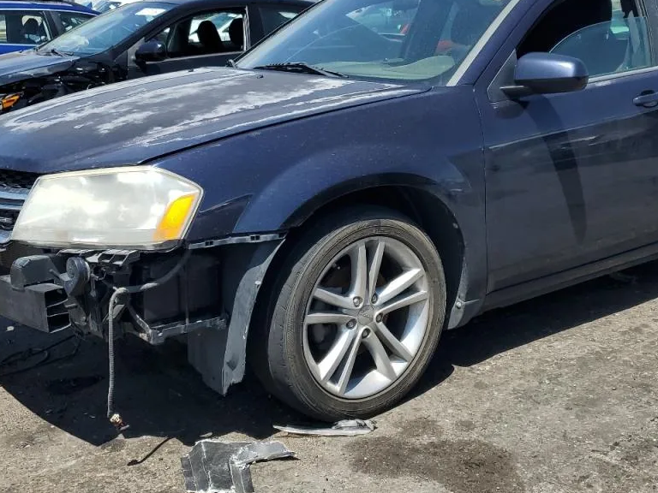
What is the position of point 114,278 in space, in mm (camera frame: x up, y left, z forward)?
(-97, 656, 2821)

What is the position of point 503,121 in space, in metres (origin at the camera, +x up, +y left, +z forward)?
(0.50, -0.69, 3.54)

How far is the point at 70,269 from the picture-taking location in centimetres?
282

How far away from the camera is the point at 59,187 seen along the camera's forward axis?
2.97m

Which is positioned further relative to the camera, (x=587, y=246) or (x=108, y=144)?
(x=587, y=246)

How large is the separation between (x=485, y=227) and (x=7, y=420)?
1.96m

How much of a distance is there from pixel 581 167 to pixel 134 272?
1945mm

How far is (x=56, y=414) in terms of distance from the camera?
3546mm

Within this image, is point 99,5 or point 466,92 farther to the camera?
point 99,5

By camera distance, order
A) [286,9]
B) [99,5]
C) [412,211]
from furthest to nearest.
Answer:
[99,5], [286,9], [412,211]

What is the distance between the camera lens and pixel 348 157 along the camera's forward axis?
3125mm

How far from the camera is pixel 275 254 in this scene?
3.00 meters

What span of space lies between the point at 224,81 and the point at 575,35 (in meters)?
1.57

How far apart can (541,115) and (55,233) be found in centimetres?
194

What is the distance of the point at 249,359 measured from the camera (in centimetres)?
318

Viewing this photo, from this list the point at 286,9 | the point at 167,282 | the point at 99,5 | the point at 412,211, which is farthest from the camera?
the point at 99,5

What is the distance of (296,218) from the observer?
2997 mm

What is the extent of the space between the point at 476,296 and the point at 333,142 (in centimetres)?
92

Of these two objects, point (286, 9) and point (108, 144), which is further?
point (286, 9)

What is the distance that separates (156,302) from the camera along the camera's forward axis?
9.50 ft

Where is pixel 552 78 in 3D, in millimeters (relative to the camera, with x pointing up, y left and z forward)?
(654, -867, 3429)

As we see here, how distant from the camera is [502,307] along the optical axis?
4220mm

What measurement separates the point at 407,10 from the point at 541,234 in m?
1.23
